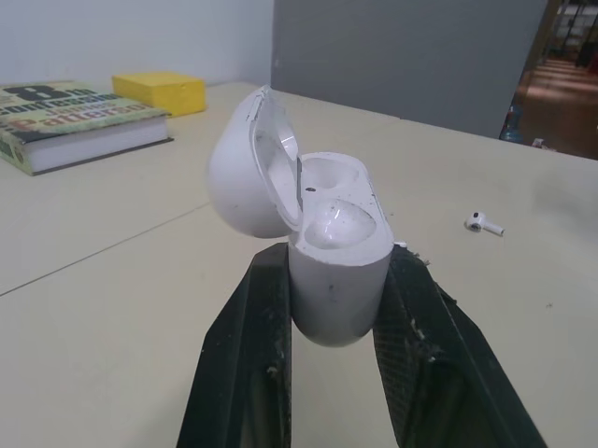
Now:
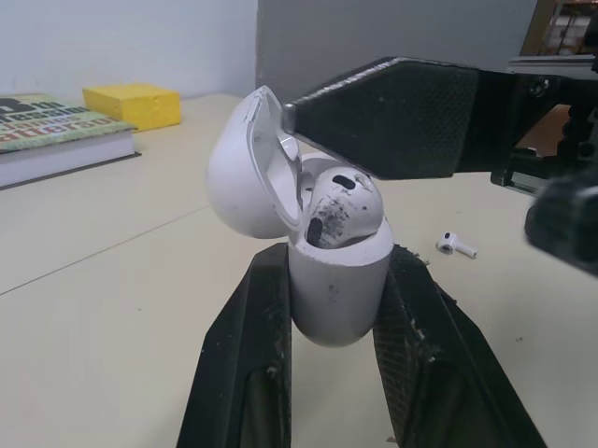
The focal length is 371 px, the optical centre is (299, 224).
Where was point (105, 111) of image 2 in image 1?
[136, 98]
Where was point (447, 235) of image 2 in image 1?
[475, 215]
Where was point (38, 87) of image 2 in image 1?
[69, 74]
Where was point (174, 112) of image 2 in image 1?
[200, 99]
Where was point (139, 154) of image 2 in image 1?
[172, 139]
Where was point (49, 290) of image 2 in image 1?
[117, 261]
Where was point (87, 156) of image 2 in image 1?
[125, 140]
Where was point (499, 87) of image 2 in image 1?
moved
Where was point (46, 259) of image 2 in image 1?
[107, 233]
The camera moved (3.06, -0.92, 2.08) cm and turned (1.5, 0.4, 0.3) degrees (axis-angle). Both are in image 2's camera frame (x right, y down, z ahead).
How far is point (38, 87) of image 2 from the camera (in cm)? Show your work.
In image 1: (69, 74)
Lens distortion: small
Without the rotation = (69, 74) rotated by (-1.5, -0.4, -0.3) degrees = (67, 86)
Parallax in x = 67 - 38 = 29 px
Pixels from centre = 67 - 299 = -232 px
Depth = (focal length * move right - pixels from centre * move ahead) / parallax = (371 * 3.06 - (-232) * 2.08) / 29 = (1135.26 - (-482.56)) / 29 = 1617.82 / 29 = 55.8 cm
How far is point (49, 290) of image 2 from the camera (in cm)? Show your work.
In image 1: (117, 261)
Lens distortion: small
Without the rotation = (117, 261) rotated by (-1.5, -0.4, -0.3) degrees = (113, 272)
Parallax in x = 113 - 49 = 64 px
Pixels from centre = 113 - 299 = -186 px
Depth = (focal length * move right - pixels from centre * move ahead) / parallax = (371 * 3.06 - (-186) * 2.08) / 64 = (1135.26 - (-386.88)) / 64 = 1522.14 / 64 = 23.8 cm
